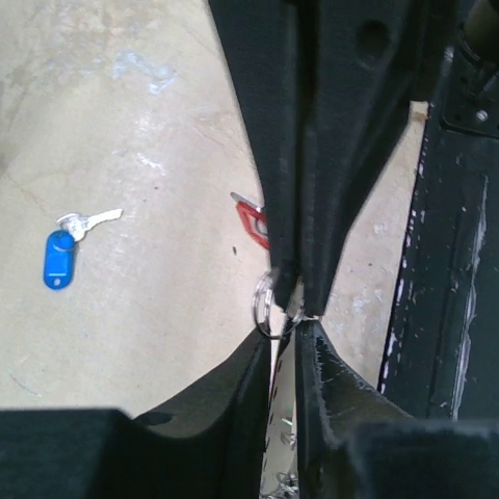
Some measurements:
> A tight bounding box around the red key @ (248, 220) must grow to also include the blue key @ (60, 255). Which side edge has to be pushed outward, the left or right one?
Left
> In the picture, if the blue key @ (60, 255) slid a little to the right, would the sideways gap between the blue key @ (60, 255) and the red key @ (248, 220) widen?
No
